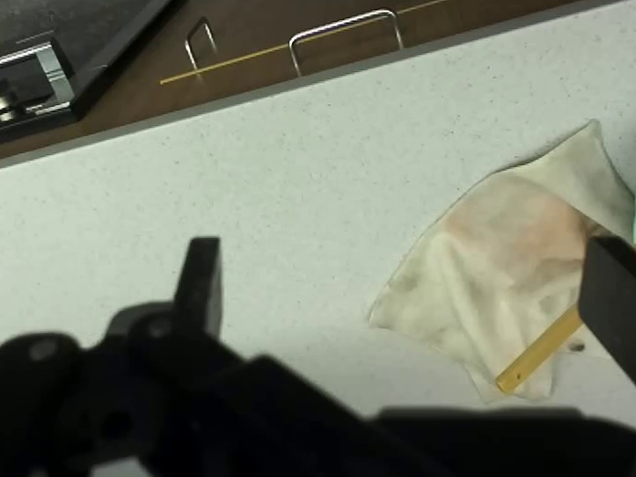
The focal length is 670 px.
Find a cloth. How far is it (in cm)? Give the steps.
Location: (483, 285)
Endpoints: (437, 348), (601, 136)
Apparent size = sqrt((601 - 437)^2 + (348 - 136)^2) = 268 px
Actual size ≈ 25.5 cm
Depth = focal length * actual size / apparent size = 670 * 25.5 / 268 = 63.8 cm
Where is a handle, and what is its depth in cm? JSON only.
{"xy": [378, 14], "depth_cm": 67.1}
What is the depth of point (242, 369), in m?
0.097
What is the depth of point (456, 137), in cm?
56.6
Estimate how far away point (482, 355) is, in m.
0.629
